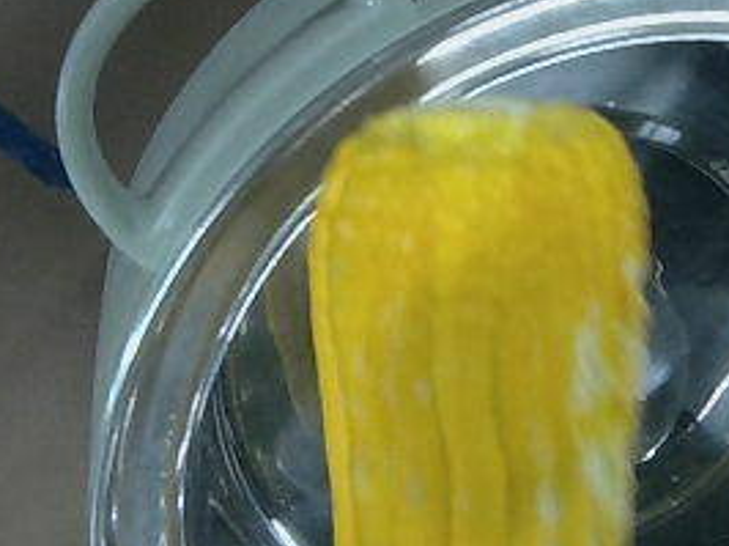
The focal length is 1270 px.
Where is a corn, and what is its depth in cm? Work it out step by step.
Pixel: (483, 231)
Edges: (332, 493), (631, 493)
Apparent size = 631 - 332 = 299 px
Actual size: about 5.3 cm
Distance = focal length * actual size / apparent size = 1270 * 5.3 / 299 = 22.5 cm
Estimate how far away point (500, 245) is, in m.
0.211
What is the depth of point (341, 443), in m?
0.217
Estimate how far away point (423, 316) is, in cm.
21.1
